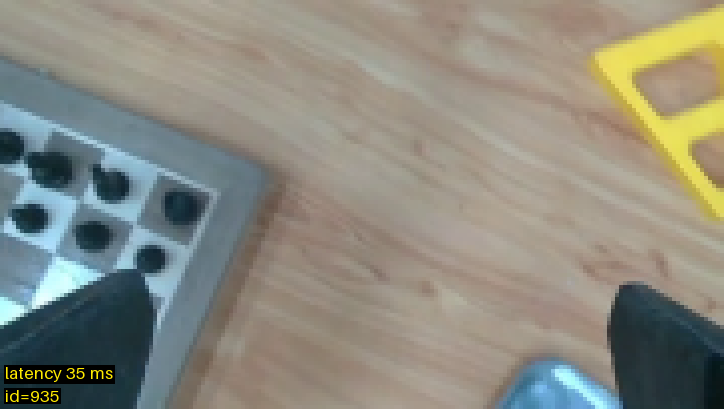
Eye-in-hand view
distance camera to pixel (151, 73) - 45.7cm
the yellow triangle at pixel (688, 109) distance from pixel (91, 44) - 36.2cm
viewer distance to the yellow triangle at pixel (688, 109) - 47.1cm
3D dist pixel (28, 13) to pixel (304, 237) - 20.7cm
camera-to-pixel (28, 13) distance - 45.9cm
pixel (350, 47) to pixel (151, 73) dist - 11.7cm
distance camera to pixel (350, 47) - 46.7cm
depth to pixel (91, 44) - 45.8cm
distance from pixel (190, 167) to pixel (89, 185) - 5.3cm
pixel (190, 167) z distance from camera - 42.4cm
